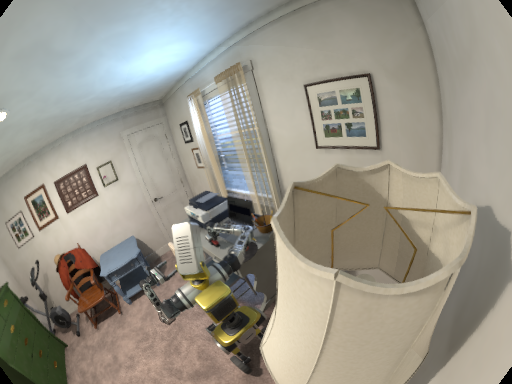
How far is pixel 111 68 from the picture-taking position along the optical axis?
886 millimetres

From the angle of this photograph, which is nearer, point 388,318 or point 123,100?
point 388,318

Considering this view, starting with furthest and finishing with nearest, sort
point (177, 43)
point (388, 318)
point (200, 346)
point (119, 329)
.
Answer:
point (119, 329) → point (200, 346) → point (177, 43) → point (388, 318)

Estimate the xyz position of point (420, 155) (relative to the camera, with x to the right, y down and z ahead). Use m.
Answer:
(0.887, -0.197, 0.717)

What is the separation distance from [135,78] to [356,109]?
1885 mm

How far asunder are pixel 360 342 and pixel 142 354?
228.5 cm

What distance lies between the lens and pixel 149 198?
2.622 metres

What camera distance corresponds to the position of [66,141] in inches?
61.65

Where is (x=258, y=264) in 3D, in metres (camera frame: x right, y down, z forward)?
(0.020, 0.586, 1.431)

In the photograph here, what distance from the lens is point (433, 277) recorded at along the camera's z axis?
7.2 centimetres

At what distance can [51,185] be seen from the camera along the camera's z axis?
4.807ft

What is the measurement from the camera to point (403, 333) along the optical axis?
9.3cm

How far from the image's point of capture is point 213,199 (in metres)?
1.970

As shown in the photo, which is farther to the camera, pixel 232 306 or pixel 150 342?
pixel 150 342

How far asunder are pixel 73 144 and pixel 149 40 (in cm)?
207.0

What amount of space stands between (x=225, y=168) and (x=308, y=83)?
1388 mm

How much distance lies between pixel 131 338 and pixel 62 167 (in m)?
2.405

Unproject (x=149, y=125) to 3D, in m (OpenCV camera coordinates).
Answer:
(-1.658, -1.035, 2.452)

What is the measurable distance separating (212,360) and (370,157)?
2019 millimetres

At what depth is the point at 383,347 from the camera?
10.4 cm

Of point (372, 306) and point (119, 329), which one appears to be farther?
point (119, 329)

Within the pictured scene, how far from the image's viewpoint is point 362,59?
0.705m

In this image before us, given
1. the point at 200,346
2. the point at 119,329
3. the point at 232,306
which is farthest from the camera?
the point at 119,329
